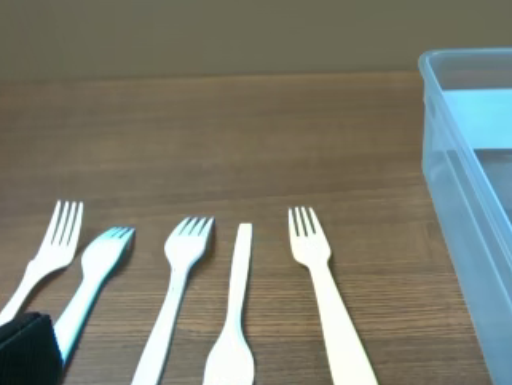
<question>Check the wrist cam and decide if the hand goes up or down to aim at the white fork seen at 228,377.</question>
<answer>down</answer>
<question>What's the left-right separation from the fingertips to the white fork seen at 228,377, in centimetres?</question>
<answer>4.1 to the left</answer>
<question>What distance along the pointing axis separates the jaws from the white fork seen at 228,377, in centimetres? Digits only.</question>
<answer>12.5</answer>
